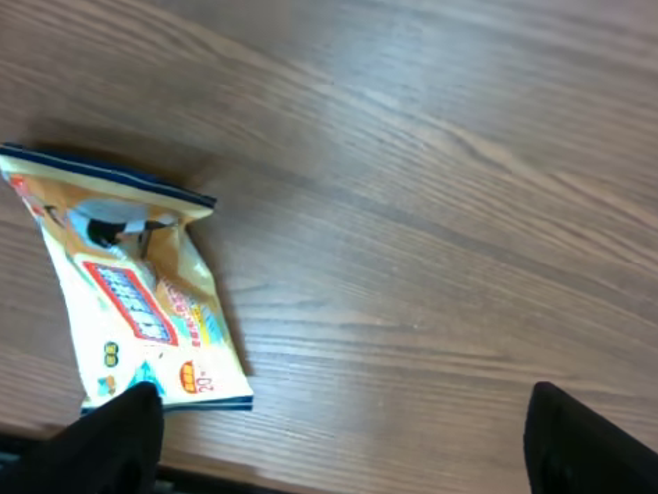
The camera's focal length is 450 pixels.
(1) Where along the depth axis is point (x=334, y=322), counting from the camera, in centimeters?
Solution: 38.0
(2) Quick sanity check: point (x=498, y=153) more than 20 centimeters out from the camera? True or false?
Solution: true
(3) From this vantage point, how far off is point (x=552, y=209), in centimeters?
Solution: 36.1
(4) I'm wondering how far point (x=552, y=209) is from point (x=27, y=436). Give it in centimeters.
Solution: 48.6
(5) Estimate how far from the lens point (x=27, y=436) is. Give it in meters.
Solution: 0.394
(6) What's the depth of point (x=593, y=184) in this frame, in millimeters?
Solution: 356
